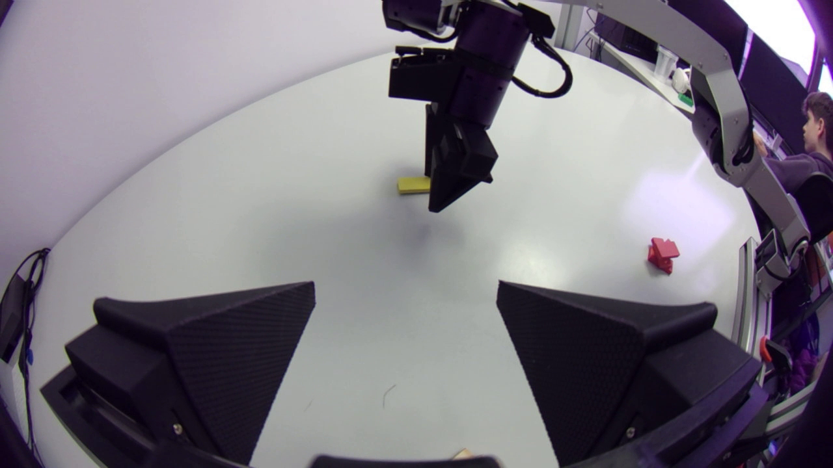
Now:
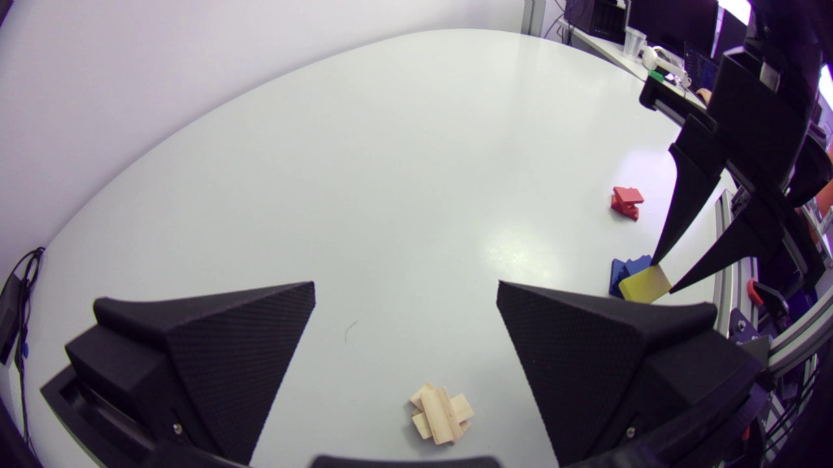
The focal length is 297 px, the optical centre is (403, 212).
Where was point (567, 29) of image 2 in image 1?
[597, 42]
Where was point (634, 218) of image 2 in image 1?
[668, 272]
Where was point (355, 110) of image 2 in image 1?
[387, 131]
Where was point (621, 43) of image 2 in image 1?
[652, 62]
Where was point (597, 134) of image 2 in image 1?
[636, 172]
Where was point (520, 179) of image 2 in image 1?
[563, 228]
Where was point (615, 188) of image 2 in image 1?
[654, 239]
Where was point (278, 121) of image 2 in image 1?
[301, 137]
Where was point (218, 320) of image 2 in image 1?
on the gripper
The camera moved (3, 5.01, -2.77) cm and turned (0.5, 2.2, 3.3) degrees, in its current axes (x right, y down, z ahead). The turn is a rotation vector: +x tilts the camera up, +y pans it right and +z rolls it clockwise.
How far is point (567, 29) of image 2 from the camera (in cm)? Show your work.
Match in image 1: (597, 42)
Lens distortion: too large to triangulate
Depth ~ 110.3 cm
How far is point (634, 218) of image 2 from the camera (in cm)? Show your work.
Match in image 1: (668, 272)
Lens distortion: too large to triangulate
Depth ~ 28.8 cm
